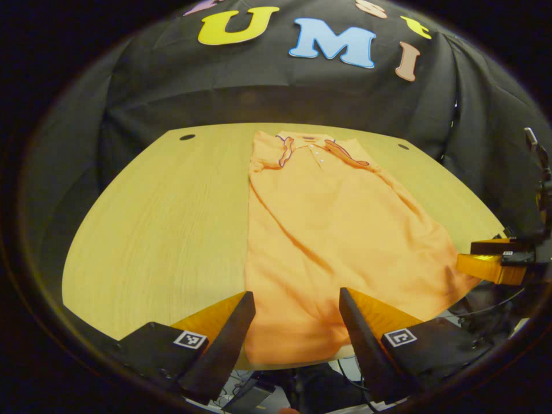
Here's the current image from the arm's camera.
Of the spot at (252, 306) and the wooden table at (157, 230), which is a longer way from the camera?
The wooden table at (157, 230).
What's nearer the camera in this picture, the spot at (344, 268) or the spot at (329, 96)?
The spot at (344, 268).
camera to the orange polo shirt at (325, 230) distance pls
10.1 in.
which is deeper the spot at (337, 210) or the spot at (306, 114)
The spot at (306, 114).
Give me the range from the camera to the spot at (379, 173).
15.4 in.
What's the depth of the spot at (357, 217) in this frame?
10.9 in.
